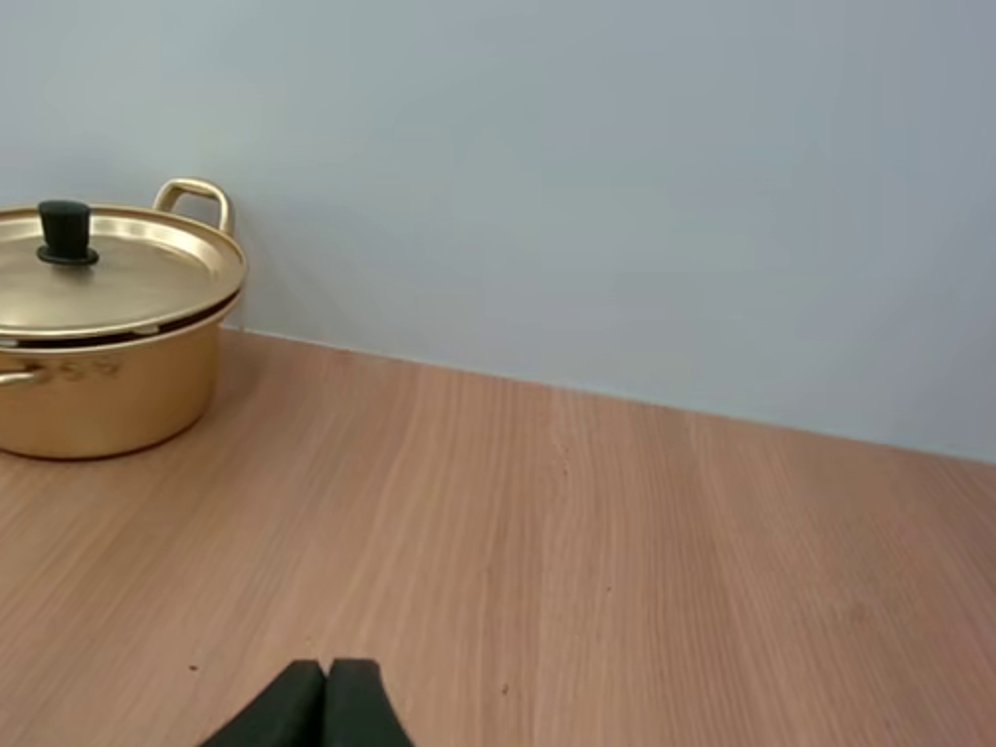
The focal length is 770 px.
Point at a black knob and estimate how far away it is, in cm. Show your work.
Position in the image: (64, 218)
Edges: (68, 201), (68, 264)
Apparent span = 264 - 201 = 63 px
Actual span ≈ 2.9 cm
Distance = focal length × actual span / apparent span = 770 × 2.9 / 63 = 35.4 cm
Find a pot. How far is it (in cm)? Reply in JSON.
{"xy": [64, 318], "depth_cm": 32.1}
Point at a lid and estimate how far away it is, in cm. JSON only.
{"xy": [60, 268], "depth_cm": 35.7}
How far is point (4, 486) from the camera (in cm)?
34.4
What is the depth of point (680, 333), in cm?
45.4
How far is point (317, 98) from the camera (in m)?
0.412
